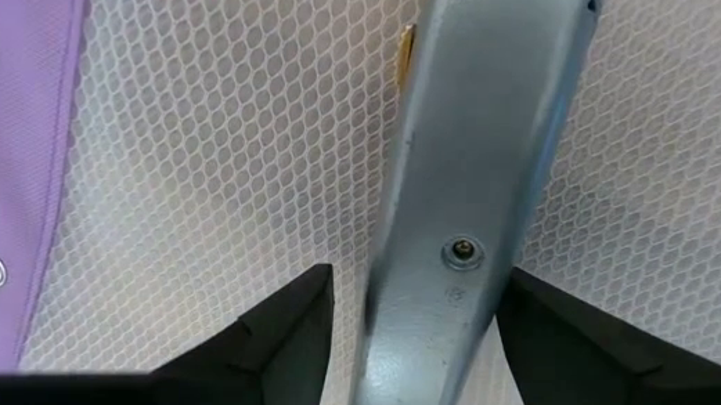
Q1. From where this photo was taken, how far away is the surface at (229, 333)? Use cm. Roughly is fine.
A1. 7 cm.

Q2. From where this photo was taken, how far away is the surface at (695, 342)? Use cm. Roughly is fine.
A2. 11 cm.

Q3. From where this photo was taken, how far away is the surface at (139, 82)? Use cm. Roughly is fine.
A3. 10 cm.

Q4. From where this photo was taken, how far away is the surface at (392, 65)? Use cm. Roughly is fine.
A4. 9 cm.

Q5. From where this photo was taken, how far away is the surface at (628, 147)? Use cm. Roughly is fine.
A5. 9 cm.

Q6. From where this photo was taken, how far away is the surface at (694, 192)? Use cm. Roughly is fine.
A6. 10 cm.

